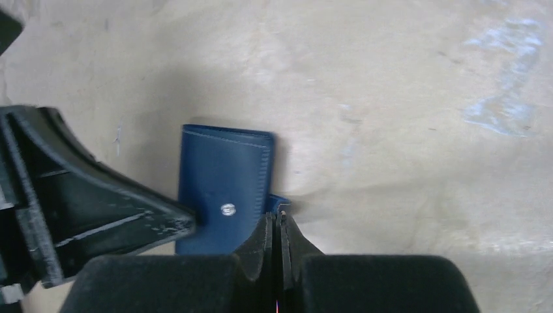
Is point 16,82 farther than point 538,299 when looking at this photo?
Yes

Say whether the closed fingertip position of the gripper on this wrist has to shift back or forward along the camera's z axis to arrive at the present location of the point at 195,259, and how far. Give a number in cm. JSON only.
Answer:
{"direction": "back", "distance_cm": 11.5}

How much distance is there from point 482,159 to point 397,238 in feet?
0.21

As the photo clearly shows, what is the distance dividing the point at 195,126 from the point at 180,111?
0.03 meters

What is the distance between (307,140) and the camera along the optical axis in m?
0.19

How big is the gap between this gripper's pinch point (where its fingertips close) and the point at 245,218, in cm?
5.3

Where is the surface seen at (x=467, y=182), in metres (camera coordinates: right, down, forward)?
(0.104, 0.012, 0.156)

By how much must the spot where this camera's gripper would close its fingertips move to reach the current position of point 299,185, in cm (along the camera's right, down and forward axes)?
(1.4, -0.9, 4.5)

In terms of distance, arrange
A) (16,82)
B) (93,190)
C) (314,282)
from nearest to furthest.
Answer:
(314,282)
(93,190)
(16,82)

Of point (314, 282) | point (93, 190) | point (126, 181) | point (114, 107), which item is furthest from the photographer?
point (114, 107)

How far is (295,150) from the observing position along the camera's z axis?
19.2cm

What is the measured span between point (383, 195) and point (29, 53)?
0.37 metres

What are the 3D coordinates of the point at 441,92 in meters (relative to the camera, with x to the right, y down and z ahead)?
(0.089, -0.038, 0.157)

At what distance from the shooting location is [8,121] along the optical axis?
0.14 m

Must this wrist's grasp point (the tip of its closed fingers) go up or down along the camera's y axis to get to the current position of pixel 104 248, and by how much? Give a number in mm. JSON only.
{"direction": "down", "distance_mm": 28}

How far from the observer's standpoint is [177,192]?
21.6 cm

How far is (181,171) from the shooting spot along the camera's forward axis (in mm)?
212

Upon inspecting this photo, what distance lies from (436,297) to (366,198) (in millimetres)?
152

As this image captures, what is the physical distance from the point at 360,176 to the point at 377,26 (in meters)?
0.09

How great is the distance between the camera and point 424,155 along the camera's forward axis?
16.3cm

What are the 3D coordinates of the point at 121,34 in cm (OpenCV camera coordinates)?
(-13.9, -10.9, 24.2)

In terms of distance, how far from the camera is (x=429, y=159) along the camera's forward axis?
0.533 ft

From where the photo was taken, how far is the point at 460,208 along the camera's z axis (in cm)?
15.9

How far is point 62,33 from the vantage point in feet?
0.89

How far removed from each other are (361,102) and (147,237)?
162mm

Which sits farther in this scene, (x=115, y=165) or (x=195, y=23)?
(x=115, y=165)

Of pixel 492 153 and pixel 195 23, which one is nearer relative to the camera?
pixel 492 153
